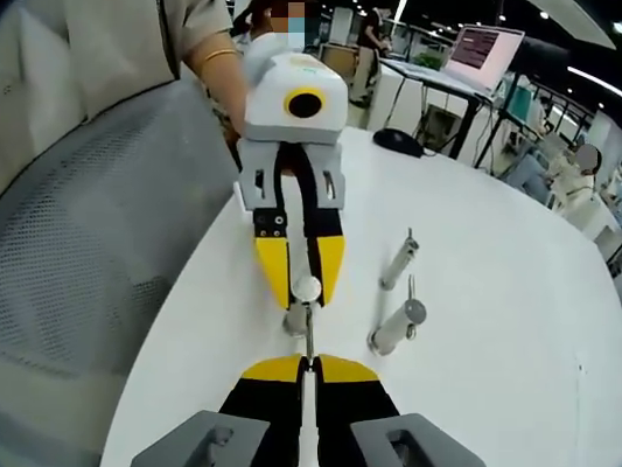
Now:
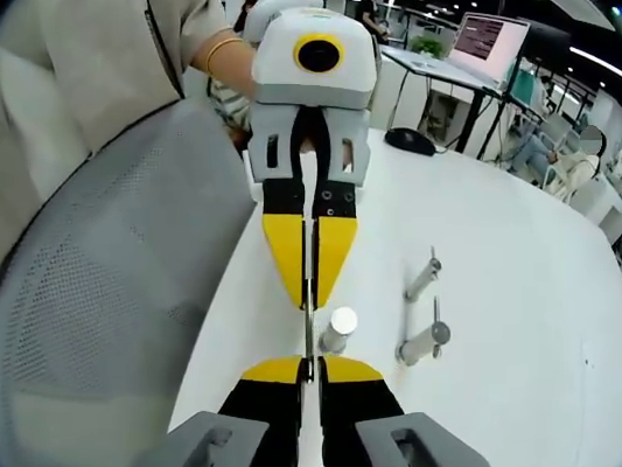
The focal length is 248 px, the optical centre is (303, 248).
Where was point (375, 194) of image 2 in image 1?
[360, 191]
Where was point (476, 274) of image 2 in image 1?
[460, 270]
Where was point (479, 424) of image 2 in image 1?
[463, 426]
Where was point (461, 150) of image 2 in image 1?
[454, 157]
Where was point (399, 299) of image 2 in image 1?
[375, 286]
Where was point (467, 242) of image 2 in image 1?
[451, 238]
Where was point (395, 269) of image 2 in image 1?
[372, 256]
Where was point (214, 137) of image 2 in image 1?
[202, 120]
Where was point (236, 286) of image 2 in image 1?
[207, 262]
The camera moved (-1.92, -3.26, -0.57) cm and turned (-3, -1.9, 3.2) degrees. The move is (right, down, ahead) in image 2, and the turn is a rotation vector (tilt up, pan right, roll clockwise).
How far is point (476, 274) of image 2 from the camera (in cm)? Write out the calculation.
Match in image 1: (460, 270)
Lens distortion: too large to triangulate
Estimated depth ≈ 26.6 cm
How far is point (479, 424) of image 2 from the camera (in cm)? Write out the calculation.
Match in image 1: (463, 426)
Lens distortion: too large to triangulate
Estimated depth ≈ 15.4 cm
